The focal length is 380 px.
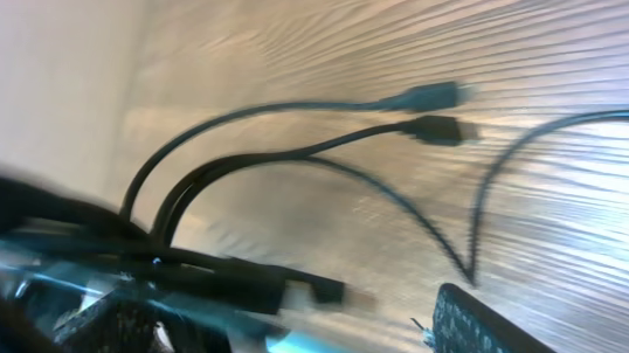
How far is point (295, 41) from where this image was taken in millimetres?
469

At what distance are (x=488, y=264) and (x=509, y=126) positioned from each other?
10.1 centimetres

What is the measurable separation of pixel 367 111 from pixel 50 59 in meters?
0.727

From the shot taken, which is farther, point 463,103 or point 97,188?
point 97,188

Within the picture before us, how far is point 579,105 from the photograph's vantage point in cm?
25.2

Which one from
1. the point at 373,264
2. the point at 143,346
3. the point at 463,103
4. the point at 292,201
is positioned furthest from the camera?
the point at 292,201

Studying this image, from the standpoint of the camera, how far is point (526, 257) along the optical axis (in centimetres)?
26.0

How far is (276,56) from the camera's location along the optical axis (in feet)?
1.611

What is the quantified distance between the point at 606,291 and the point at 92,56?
0.933 meters

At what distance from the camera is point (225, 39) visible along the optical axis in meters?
0.595

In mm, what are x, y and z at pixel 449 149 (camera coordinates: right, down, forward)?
(109, -22, 309)

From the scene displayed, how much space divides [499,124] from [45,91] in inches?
33.25

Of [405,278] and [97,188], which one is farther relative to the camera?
[97,188]

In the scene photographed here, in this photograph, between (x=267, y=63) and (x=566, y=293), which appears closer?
(x=566, y=293)

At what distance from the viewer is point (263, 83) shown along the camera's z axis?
19.69 inches

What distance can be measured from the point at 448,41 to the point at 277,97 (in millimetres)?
222

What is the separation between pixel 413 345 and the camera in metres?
0.305

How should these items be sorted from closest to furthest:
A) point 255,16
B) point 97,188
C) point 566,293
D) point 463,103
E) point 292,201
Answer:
point 566,293
point 463,103
point 292,201
point 255,16
point 97,188

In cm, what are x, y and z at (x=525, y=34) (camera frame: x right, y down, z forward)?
(15.7, -10.6, 28.2)

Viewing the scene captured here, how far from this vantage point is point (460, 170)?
301 millimetres

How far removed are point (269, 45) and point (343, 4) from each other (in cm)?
12.8

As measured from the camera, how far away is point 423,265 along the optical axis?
0.309 meters

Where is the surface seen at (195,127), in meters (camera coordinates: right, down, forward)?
(-0.194, -0.080, 0.611)
